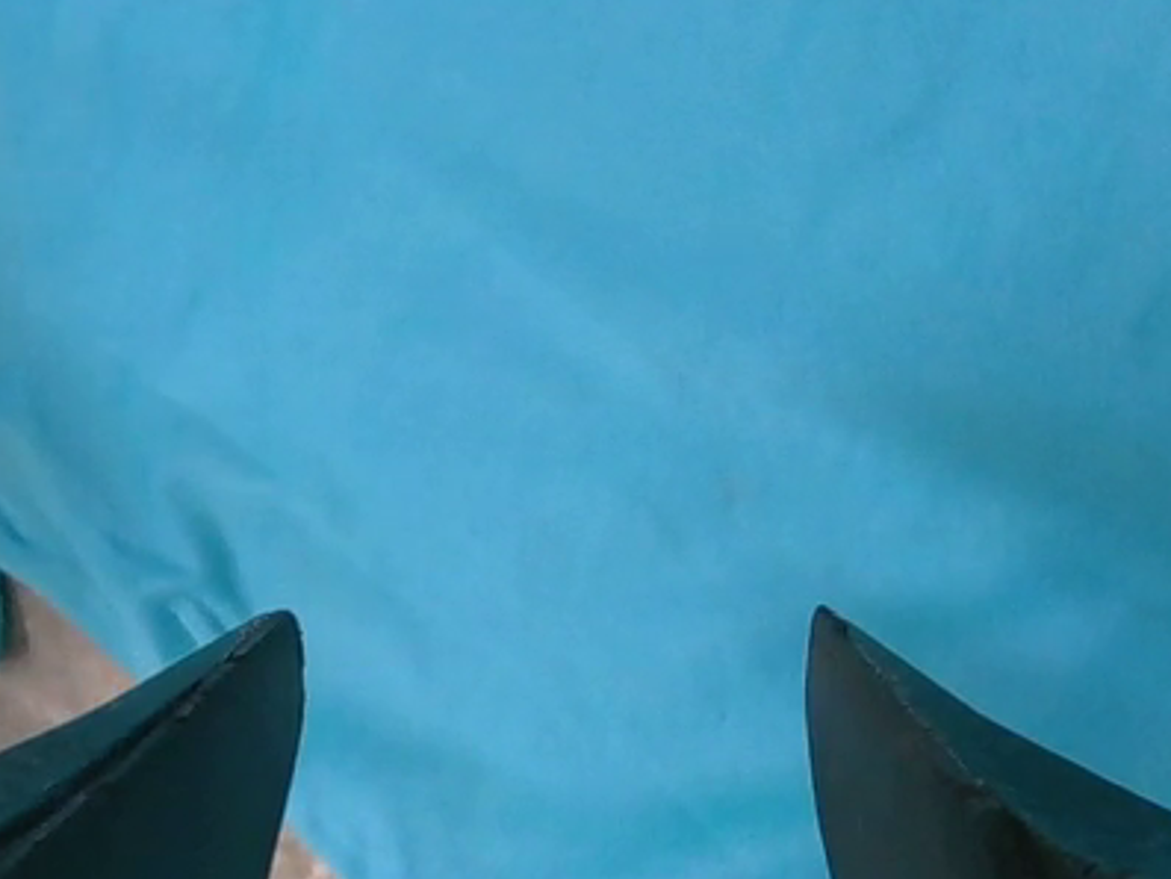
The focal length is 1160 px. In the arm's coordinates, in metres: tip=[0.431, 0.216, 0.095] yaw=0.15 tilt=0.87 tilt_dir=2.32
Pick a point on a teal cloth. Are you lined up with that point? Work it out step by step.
Teal cloth: at (523, 237)
Spot straight below the gripper: (802, 528)
Offset right in the picture ~ -0.062 m
Offset up in the picture ~ 0.053 m
Picture right, in the arm's axes = (cos(yaw), sin(yaw)) = (cos(0.15), sin(0.15)) = (0.989, 0.149)
Picture up, in the arm's axes = (-sin(yaw), cos(yaw)) = (-0.149, 0.989)
Move = offset right * picture right + offset up * picture up = -0.062 * (0.989, 0.149) + 0.053 * (-0.149, 0.989) = (-0.069, 0.043) m
Goal = tip + move = (0.431, 0.216) + (-0.069, 0.043) = (0.362, 0.259) m
Length of the move = sqrt((-0.069)**2 + 0.043**2) = 0.081 m
Lined up (within 0.02 m)? 0.081 >= 0.02, so no
